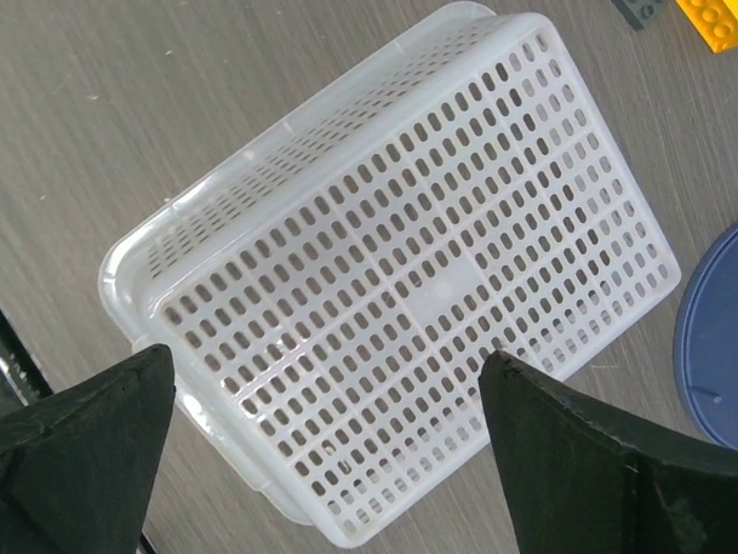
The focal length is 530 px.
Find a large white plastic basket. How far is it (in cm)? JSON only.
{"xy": [423, 230], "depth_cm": 28.6}
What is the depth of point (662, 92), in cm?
41.7
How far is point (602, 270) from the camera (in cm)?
31.2
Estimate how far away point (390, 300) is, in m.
0.29
